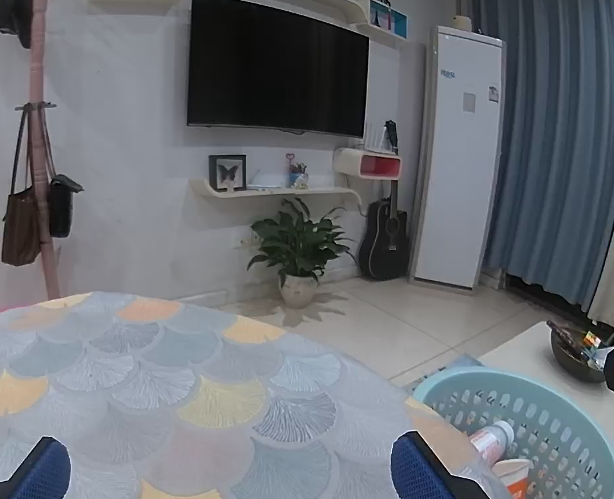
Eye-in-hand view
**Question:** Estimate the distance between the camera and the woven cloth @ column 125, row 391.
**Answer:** 0.23 meters

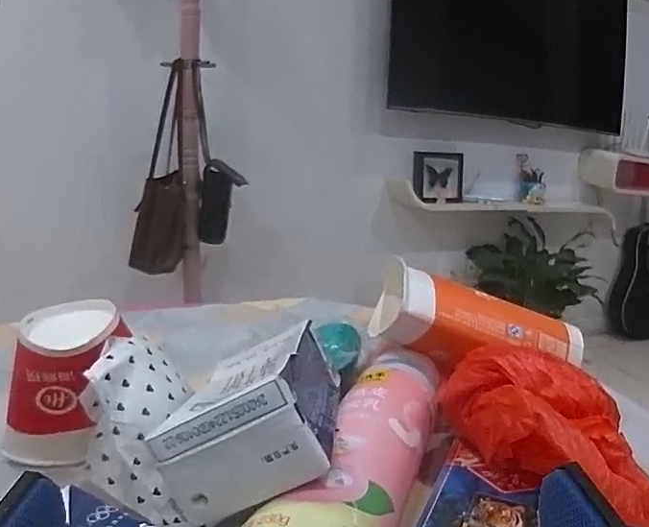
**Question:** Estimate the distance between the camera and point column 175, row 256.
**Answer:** 1.52 meters

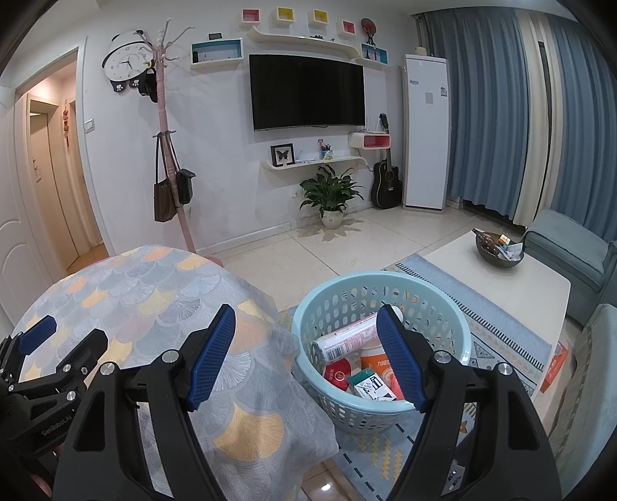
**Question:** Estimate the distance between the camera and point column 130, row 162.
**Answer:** 1.23 meters

